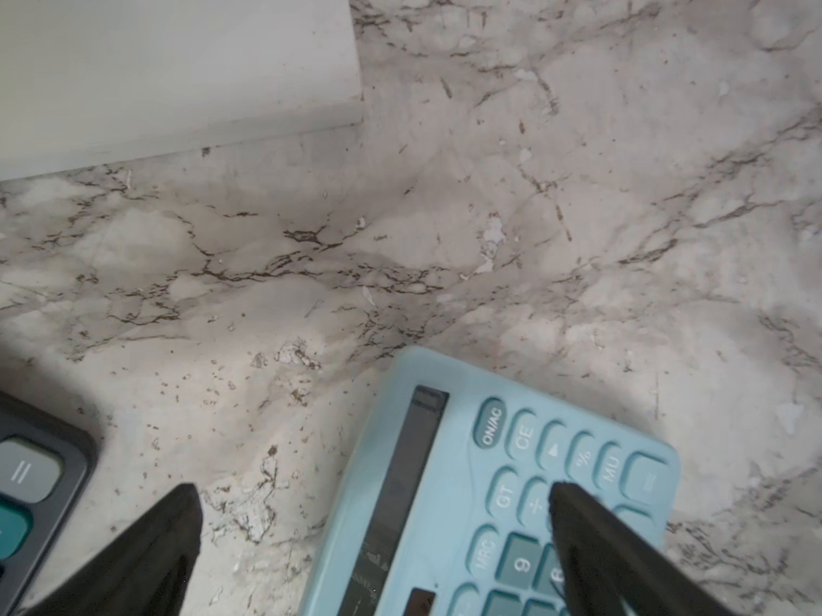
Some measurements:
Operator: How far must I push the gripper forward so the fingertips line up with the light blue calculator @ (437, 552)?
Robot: 1.7 centimetres
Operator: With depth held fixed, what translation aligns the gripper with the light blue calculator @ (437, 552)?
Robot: 2.5 centimetres right and 4.6 centimetres down
